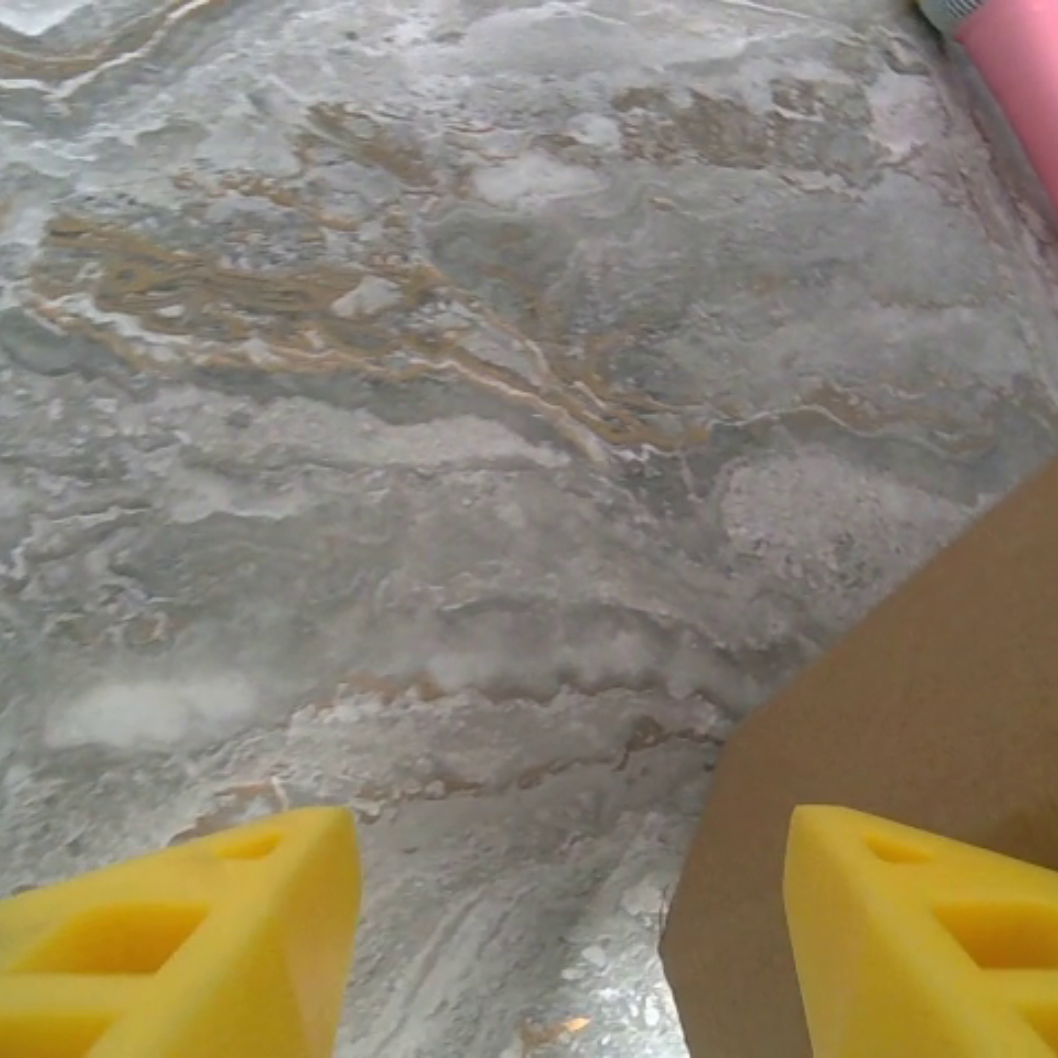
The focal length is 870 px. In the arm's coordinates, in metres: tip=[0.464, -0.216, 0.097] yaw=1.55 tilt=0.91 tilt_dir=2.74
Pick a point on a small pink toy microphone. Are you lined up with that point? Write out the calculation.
Small pink toy microphone: pixel (1021, 42)
Where the gripper would land if it went straight down: (389, 860)
Gap right in the image ≈ 0.210 m
Gap up in the image ≈ 0.284 m
Image right, in the arm's axes = (cos(yaw), sin(yaw)) = (cos(1.55), sin(1.55)) = (0.021, 1.000)
Image up, in the arm's axes = (-sin(yaw), cos(yaw)) = (-1.000, 0.021)
Move = gap right × image right + gap up × image up = 0.210 × (0.021, 1.000) + 0.284 × (-1.000, 0.021) = (-0.280, 0.216) m
Goal = tip + move = (0.464, -0.216) + (-0.280, 0.216) = (0.184, 0.000) m
Length of the move = √((-0.280)² + 0.216²) = 0.354 m
Lined up (within 0.02 m)? 0.354 ≥ 0.02, so no
